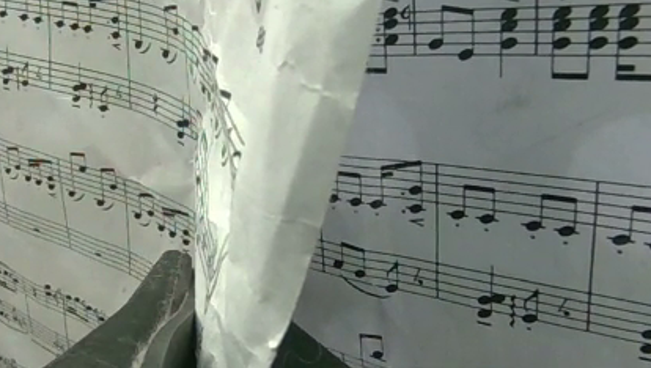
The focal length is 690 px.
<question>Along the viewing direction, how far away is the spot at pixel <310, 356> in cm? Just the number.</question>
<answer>8.8</answer>
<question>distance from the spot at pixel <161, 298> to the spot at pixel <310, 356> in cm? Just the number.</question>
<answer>3.3</answer>
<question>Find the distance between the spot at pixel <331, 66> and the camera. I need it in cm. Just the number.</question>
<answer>8.1</answer>
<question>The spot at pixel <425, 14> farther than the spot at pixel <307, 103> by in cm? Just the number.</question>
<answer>3.1</answer>
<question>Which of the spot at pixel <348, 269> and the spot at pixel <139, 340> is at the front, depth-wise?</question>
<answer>spot at pixel <139, 340></answer>
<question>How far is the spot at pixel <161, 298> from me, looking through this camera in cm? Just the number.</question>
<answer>11.0</answer>
